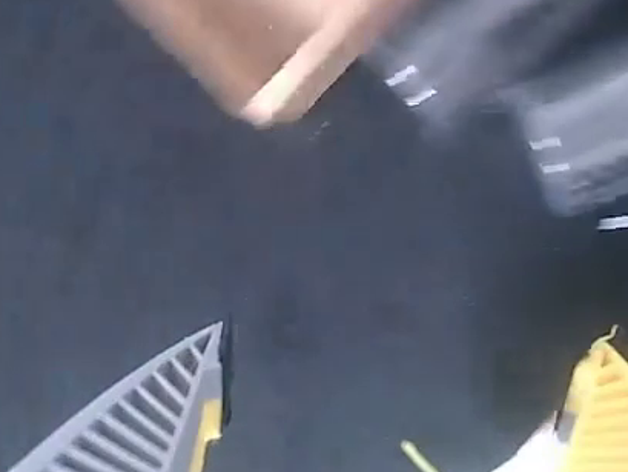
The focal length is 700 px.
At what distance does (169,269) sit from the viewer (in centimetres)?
26.4

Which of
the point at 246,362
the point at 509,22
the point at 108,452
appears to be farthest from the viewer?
the point at 246,362

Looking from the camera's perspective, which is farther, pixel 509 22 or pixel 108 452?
pixel 509 22

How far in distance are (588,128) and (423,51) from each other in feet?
0.19

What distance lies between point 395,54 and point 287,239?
2.90 inches

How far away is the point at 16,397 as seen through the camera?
0.29 m

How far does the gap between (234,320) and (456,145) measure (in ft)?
0.34

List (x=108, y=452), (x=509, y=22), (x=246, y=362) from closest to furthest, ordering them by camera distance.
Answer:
1. (x=108, y=452)
2. (x=509, y=22)
3. (x=246, y=362)

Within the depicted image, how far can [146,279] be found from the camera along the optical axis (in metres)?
0.27

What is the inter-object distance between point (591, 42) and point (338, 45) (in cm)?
9.3

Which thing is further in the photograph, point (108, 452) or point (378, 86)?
point (378, 86)

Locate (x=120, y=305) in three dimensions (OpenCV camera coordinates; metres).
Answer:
(-0.075, 0.027, 0.270)

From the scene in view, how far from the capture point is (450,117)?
0.761ft

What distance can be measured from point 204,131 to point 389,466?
139mm

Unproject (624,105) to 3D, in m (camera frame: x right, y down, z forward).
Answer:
(0.096, -0.040, 0.220)

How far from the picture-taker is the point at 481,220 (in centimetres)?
23.6

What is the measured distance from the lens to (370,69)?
9.22 inches

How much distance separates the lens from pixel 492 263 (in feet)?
0.78

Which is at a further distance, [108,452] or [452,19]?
[452,19]

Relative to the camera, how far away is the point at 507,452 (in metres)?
0.25

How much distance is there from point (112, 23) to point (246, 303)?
112 mm

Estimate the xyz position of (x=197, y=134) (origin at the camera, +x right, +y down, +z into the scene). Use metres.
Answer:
(-0.042, -0.037, 0.252)

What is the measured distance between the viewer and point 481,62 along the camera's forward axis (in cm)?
22.2
